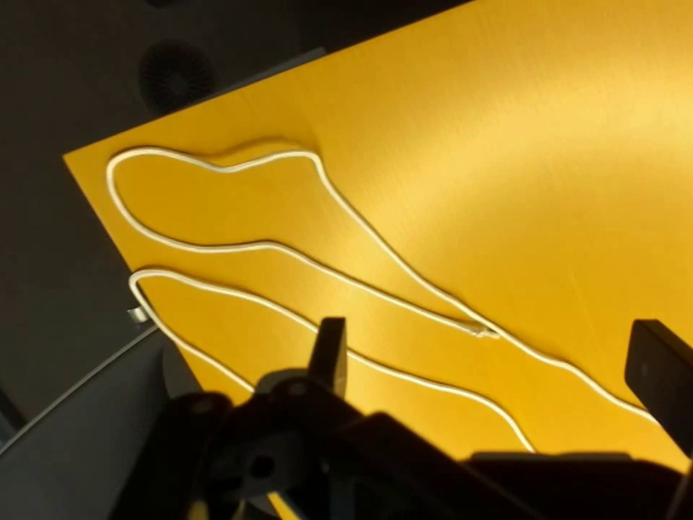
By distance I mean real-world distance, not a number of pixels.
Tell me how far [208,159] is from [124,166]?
8.8 centimetres

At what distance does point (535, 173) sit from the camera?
464mm

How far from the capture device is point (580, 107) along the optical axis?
43.1cm

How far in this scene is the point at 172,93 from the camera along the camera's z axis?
4.786 ft

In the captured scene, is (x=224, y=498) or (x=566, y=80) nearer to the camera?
(x=224, y=498)

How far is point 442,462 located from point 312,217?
454 millimetres

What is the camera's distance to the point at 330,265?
550mm

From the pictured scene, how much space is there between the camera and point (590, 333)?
52.8 centimetres

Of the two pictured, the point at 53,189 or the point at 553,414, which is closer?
the point at 553,414

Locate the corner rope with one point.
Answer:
(358,284)

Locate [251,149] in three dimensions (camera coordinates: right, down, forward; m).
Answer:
(-0.088, -0.104, 0.507)

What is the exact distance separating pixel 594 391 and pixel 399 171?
0.325 m

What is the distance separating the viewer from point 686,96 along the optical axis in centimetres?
41.1

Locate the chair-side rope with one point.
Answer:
[395,373]

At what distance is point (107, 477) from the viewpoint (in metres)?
0.646

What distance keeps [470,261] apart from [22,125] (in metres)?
1.539

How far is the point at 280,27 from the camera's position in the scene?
4.378ft

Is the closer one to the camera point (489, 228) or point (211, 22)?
point (489, 228)

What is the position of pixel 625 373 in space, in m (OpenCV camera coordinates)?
(0.086, 0.035, 0.156)
